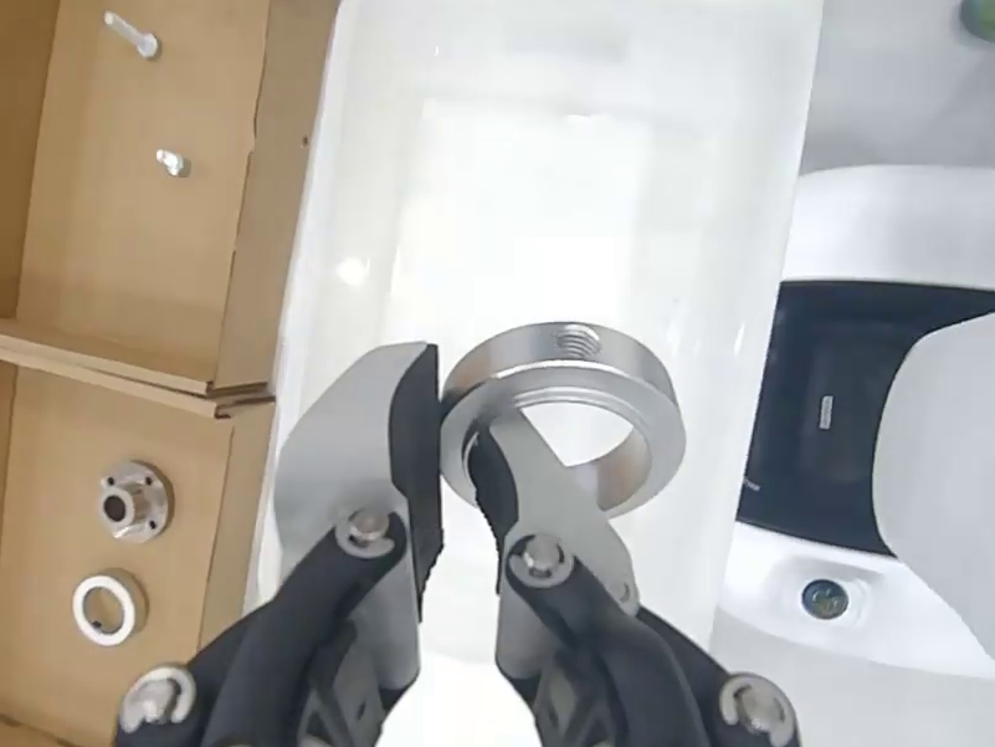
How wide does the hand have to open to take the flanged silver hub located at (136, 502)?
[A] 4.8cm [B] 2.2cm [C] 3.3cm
A
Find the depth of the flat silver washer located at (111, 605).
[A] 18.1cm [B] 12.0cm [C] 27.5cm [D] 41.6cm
D
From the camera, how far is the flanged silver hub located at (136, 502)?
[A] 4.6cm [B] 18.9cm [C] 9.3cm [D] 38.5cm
D
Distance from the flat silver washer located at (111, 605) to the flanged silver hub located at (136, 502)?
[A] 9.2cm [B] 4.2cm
A
